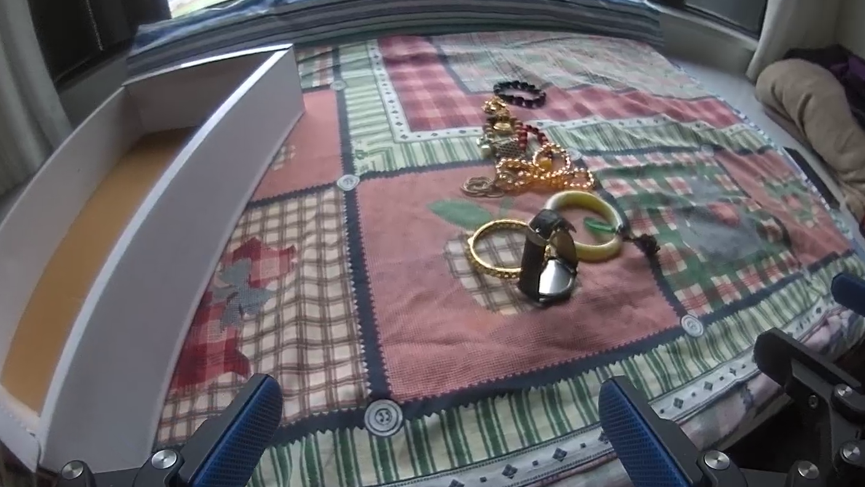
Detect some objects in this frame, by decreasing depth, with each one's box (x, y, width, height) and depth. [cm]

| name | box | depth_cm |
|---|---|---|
| black bead bracelet | [493, 81, 53, 27] | 47.6 |
| gold bangle | [544, 190, 79, 72] | 34.5 |
| black wristwatch | [518, 209, 60, 96] | 30.2 |

